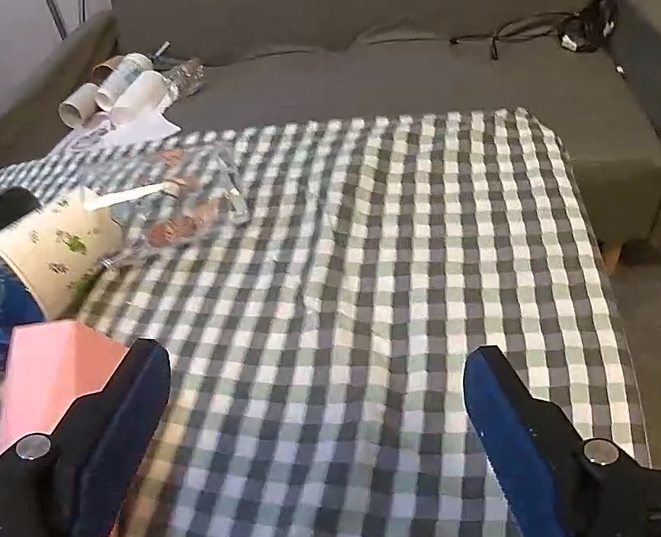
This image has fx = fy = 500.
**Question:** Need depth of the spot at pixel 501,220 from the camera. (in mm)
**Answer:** 287 millimetres

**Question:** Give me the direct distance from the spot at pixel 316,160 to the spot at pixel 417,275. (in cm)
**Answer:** 13.1 centimetres

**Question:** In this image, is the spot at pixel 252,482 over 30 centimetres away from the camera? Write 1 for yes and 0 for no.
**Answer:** 0

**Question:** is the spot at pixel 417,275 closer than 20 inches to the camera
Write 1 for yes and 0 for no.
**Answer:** 1

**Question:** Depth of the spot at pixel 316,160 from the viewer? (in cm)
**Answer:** 35.4 centimetres

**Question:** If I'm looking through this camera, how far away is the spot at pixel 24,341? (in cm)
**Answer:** 20.1 centimetres

